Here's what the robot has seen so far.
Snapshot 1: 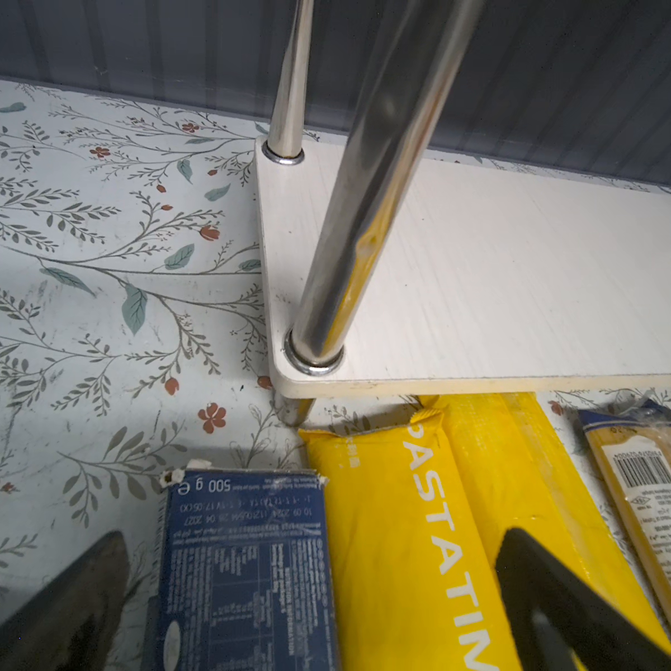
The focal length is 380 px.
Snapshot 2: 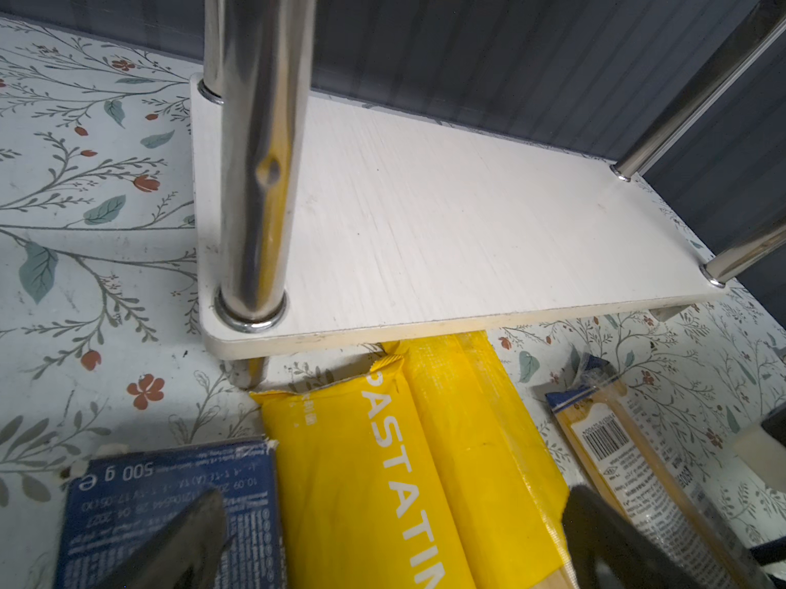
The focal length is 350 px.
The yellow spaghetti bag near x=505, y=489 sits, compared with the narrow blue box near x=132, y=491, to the right in the photo.
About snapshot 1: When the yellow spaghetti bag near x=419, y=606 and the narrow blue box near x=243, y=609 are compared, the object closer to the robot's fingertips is the narrow blue box.
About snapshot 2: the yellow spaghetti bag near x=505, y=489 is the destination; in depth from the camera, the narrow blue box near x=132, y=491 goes farther
